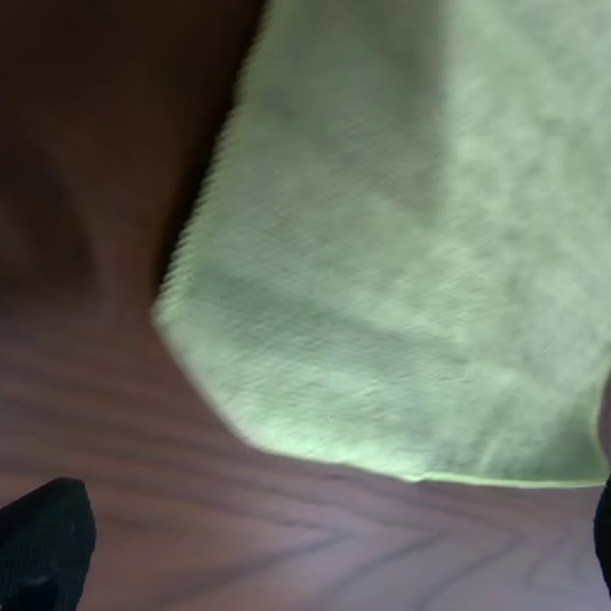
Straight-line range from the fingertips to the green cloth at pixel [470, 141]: 14.3cm.
